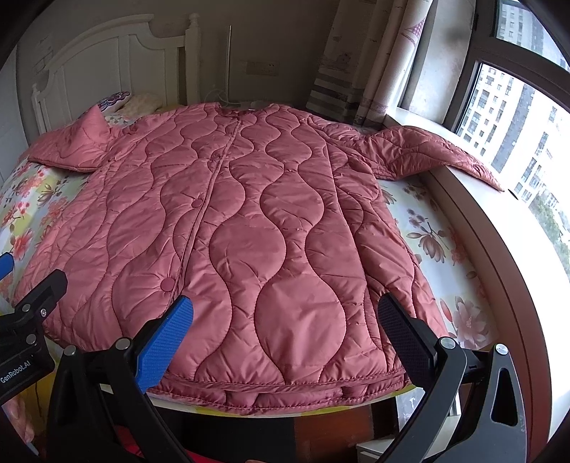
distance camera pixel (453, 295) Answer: ~226 mm.
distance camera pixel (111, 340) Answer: ~125 mm.
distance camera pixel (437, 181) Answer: ~359 mm.
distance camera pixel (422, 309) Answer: ~172 mm.
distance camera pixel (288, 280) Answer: ~191 mm.
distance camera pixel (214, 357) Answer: ~139 mm.
